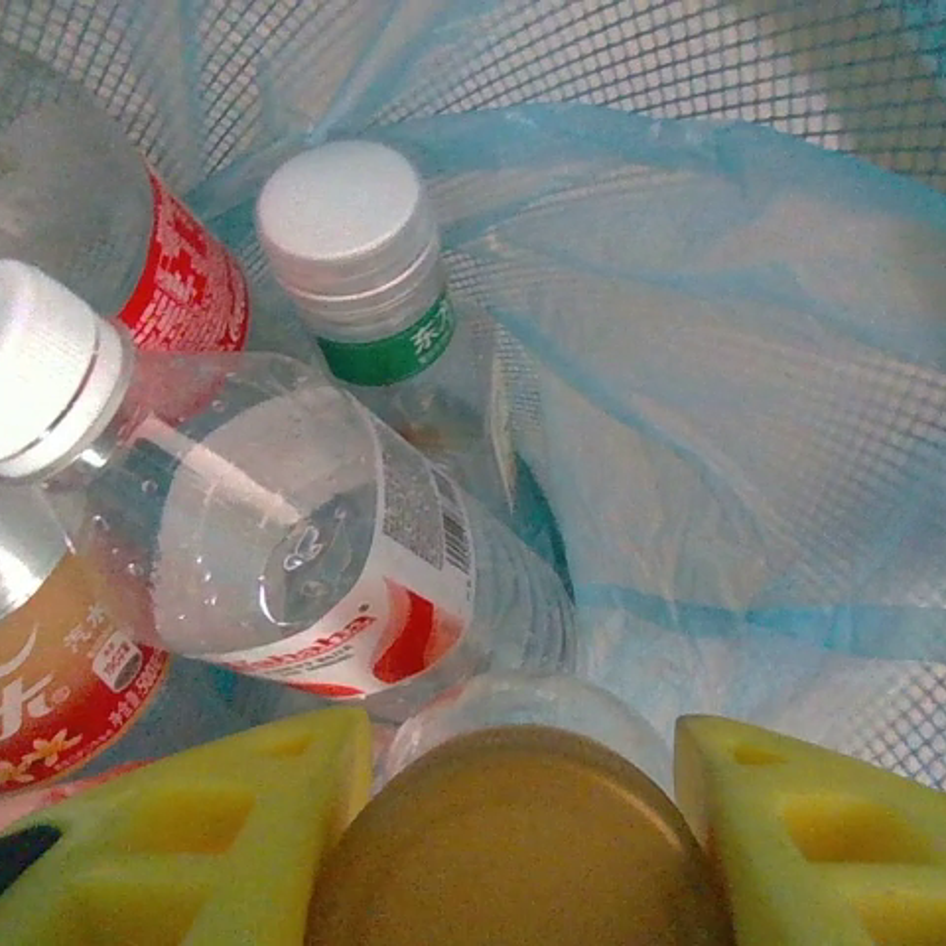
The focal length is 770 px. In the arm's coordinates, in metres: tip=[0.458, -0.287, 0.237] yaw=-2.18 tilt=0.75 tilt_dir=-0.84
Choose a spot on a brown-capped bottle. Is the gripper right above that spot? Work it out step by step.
Brown-capped bottle: pixel (509, 870)
Where the gripper would land: (518, 753)
Error right in the picture ≈ -0.006 m
Error up in the picture ≈ -0.007 m
Picture right, in the arm's axes = (cos(yaw), sin(yaw)) = (cos(-2.18), sin(-2.18)) = (-0.572, -0.820)
Picture up, in the arm's axes = (-sin(yaw), cos(yaw)) = (0.820, -0.572)
Move = error right * picture right + error up * picture up = -0.006 * (-0.572, -0.820) + (-0.007) * (0.820, -0.572) = (-0.002, 0.009) m
Goal = tip + move = (0.458, -0.287) + (-0.002, 0.009) = (0.456, -0.278) m
Length of the move = sqrt((-0.002)^2 + 0.009^2) = 0.009 m
Lined up (within 0.02 m)? 0.009 < 0.02, so yes
